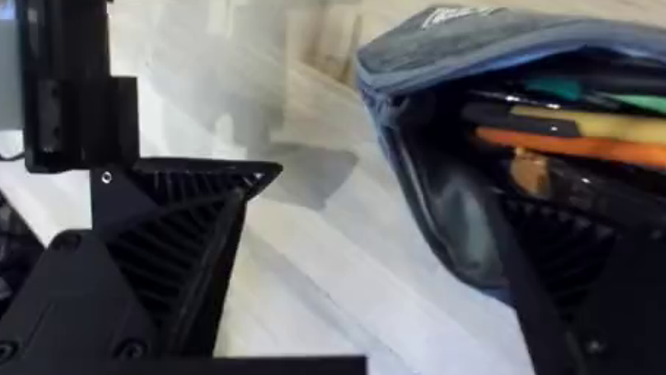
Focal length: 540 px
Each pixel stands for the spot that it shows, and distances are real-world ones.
pixel (233, 298) → pixel (315, 113) length: 7.0 inches
farther one between pixel (233, 298) and pixel (393, 240): pixel (233, 298)
distance camera to pixel (160, 141): 19.3 inches
